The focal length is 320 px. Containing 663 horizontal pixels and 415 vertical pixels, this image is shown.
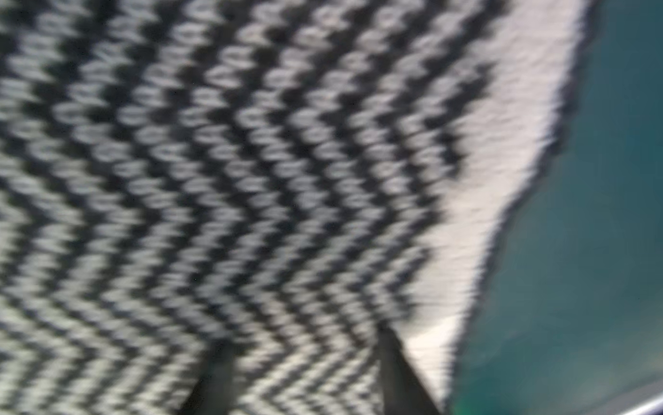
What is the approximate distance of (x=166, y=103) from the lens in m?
0.059

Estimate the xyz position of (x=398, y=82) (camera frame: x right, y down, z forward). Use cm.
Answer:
(1.3, -2.4, 6.7)

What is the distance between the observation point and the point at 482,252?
0.317 feet

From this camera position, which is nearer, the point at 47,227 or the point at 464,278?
the point at 47,227

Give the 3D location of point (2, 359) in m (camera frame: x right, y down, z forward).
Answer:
(-0.088, 0.038, 0.081)

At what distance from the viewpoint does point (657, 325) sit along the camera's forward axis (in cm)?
12.9

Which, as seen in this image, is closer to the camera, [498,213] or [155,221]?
[155,221]

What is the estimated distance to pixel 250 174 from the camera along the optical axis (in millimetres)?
71

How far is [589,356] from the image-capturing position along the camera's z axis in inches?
5.18

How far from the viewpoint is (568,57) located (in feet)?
0.240

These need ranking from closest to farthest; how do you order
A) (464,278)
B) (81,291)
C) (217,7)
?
(217,7)
(81,291)
(464,278)

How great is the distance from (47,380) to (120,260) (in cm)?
4.8

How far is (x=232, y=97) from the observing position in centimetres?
6.2

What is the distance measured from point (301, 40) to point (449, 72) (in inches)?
1.24

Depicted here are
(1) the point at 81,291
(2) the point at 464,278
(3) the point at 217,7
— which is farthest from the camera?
(2) the point at 464,278

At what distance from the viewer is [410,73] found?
0.218 feet

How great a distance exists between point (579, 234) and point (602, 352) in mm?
58

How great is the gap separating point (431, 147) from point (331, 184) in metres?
0.024

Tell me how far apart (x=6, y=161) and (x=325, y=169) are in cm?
6.5

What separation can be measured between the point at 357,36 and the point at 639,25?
2.43 inches

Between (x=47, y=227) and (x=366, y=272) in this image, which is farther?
(x=366, y=272)

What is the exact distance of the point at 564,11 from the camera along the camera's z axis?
0.068 m

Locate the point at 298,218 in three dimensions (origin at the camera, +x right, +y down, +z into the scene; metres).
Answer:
(-0.008, 0.002, 0.078)
